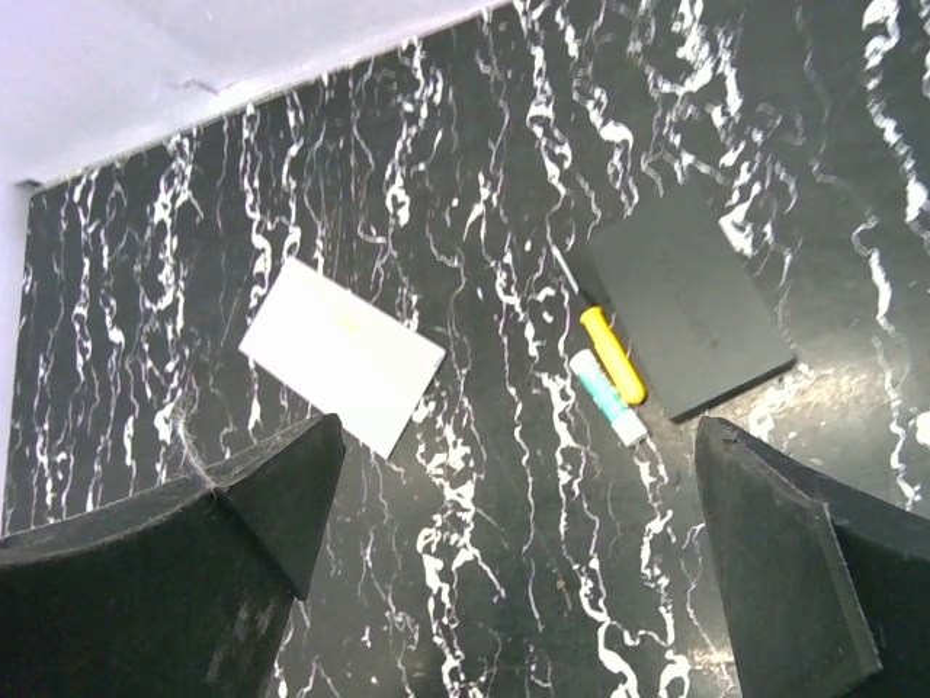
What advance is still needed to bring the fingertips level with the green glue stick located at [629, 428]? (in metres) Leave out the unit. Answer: 0.182
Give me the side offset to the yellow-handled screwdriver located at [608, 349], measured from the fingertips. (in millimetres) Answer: 58 right
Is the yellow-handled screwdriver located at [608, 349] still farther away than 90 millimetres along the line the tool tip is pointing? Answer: Yes
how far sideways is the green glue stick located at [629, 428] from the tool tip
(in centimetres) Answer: 7.3 right
